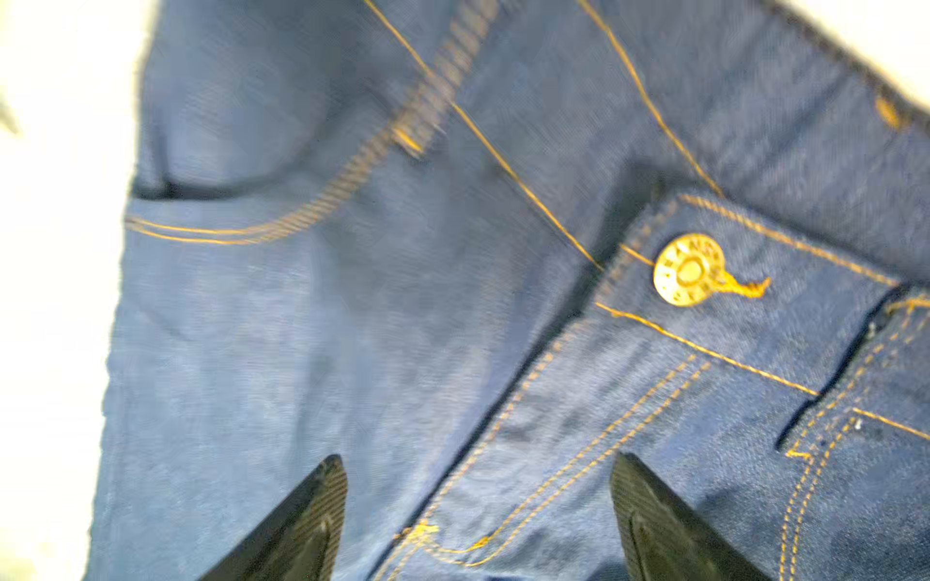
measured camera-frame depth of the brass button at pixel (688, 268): 0.11 m
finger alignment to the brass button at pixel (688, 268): 0.07 m to the right; 0.05 m up
